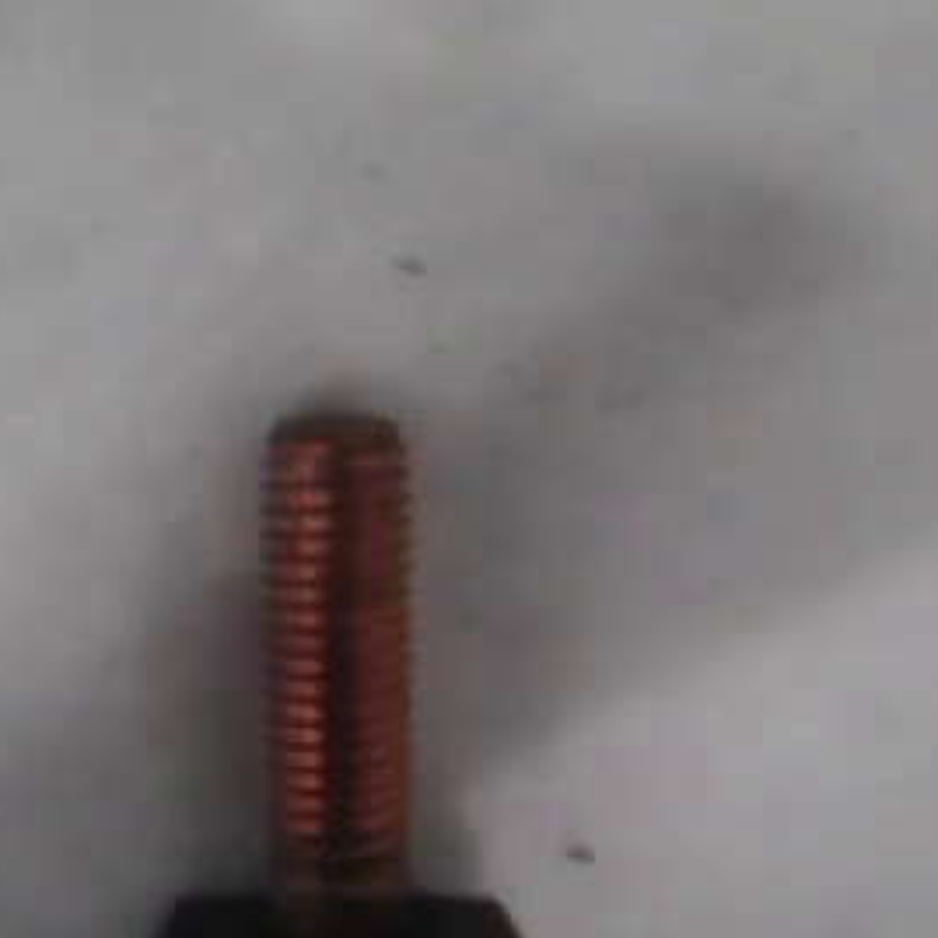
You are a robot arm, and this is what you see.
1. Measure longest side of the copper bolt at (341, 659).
1.2 inches
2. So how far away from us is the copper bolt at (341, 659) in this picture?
4.4 inches
